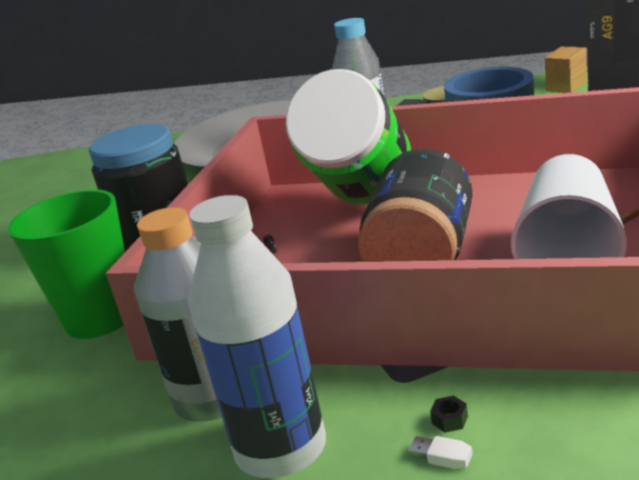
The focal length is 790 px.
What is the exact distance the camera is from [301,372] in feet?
1.44

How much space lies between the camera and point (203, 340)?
0.42 m

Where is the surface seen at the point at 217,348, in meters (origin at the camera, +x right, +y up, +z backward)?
(-0.054, -0.057, -0.417)

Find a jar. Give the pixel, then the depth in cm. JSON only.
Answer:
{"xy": [416, 210], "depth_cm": 55.8}

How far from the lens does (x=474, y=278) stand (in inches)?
18.77

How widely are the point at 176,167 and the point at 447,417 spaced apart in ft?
1.20

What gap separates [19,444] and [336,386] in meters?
0.21

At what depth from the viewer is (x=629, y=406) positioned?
0.45 metres

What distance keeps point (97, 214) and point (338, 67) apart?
0.30 m

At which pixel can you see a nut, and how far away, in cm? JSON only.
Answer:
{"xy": [446, 419], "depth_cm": 45.7}

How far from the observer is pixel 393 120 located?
0.64 m

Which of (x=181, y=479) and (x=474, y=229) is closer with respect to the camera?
(x=181, y=479)

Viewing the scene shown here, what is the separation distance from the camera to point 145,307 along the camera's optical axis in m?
0.48

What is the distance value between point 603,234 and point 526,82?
0.30 m

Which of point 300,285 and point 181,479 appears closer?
point 181,479

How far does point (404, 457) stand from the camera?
17.73 inches

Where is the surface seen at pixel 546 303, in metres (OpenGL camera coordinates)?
(0.136, -0.038, -0.472)

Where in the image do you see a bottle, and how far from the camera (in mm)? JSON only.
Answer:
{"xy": [253, 344], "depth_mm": 412}

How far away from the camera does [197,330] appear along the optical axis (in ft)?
1.39

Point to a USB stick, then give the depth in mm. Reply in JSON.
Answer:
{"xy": [441, 451], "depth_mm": 438}

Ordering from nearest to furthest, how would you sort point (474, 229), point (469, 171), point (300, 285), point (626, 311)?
point (626, 311), point (300, 285), point (474, 229), point (469, 171)
